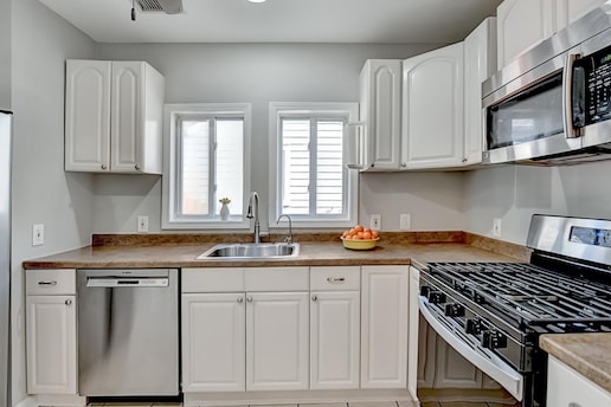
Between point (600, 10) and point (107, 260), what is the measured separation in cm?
244

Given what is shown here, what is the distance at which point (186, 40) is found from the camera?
8.80ft

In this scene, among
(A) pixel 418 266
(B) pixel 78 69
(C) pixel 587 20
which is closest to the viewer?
(C) pixel 587 20

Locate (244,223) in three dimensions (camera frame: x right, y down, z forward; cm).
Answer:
(-45, 14, 278)

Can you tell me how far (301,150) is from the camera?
2.81 metres

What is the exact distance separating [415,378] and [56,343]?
202cm

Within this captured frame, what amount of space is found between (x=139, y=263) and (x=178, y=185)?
2.79 ft

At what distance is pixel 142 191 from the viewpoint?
2771 millimetres

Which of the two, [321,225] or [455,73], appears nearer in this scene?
[455,73]

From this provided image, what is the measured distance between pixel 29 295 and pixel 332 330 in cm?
171

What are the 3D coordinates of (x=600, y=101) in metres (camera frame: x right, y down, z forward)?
(0.86, -0.30, 1.05)

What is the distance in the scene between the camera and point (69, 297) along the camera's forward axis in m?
2.12

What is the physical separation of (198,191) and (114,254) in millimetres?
748

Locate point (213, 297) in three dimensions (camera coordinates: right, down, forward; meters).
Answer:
(-0.52, 0.54, 2.15)

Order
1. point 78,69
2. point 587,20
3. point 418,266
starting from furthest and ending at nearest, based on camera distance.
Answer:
point 78,69, point 418,266, point 587,20

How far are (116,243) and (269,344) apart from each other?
1.42 m

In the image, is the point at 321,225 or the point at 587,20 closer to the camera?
the point at 587,20

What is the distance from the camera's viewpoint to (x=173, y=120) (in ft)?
9.07

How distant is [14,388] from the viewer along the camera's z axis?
2.06 meters

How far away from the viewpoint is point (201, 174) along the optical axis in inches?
111

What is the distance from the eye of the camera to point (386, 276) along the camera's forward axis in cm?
218

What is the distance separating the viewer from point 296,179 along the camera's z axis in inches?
111

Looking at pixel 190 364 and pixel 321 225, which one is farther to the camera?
pixel 321 225
